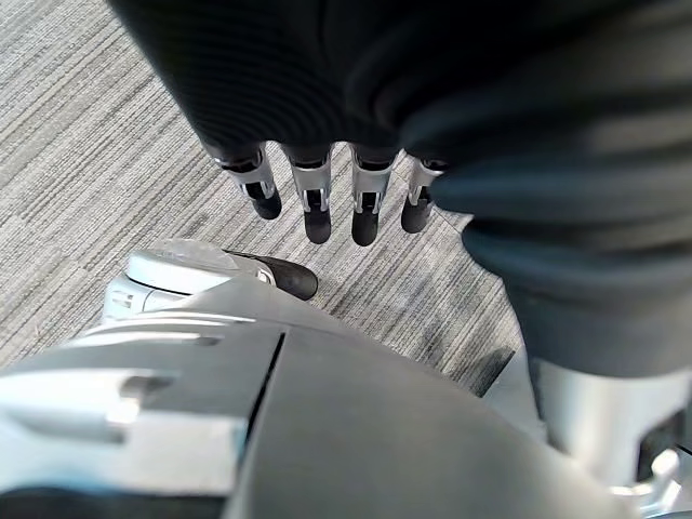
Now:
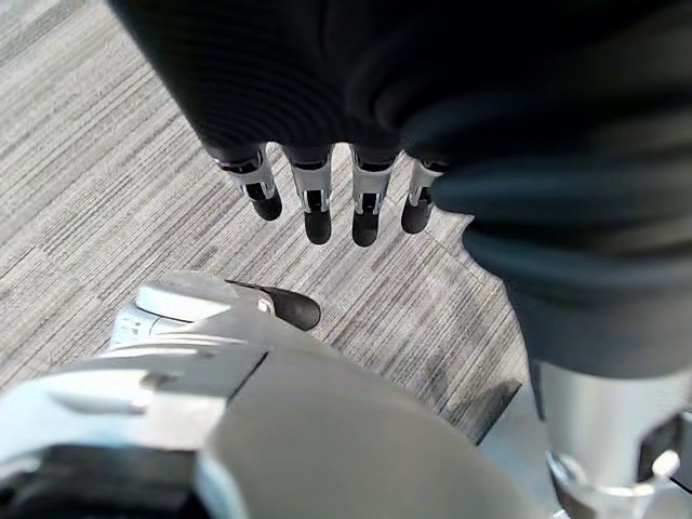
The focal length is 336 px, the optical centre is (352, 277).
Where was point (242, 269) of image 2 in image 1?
[236, 238]
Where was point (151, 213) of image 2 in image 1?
[136, 178]
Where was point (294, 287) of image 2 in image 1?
[290, 256]
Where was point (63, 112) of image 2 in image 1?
[33, 67]
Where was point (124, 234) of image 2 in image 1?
[108, 200]
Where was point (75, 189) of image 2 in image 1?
[51, 152]
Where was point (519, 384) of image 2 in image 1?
[512, 351]
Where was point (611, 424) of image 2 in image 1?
on the gripper
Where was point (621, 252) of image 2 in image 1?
on the gripper
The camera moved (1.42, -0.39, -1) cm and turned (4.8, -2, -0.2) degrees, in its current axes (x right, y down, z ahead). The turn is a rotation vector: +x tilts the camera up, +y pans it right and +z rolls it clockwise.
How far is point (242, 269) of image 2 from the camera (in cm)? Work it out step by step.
Match in image 1: (236, 238)
Lens distortion: small
With the camera's turn undone = (236, 238) rotated by (-4.8, 2, 0.2) degrees = (250, 266)
Disparity in x = 250 - 242 = 8 px, too small to triangulate
Depth ≈ 51.5 cm
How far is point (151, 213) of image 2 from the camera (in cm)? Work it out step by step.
Match in image 1: (136, 178)
Lens distortion: small
With the camera's turn undone = (136, 178) rotated by (-4.8, 2, 0.2) degrees = (157, 209)
Disparity in x = 157 - 151 = 6 px, too small to triangulate
Depth ≈ 51.3 cm
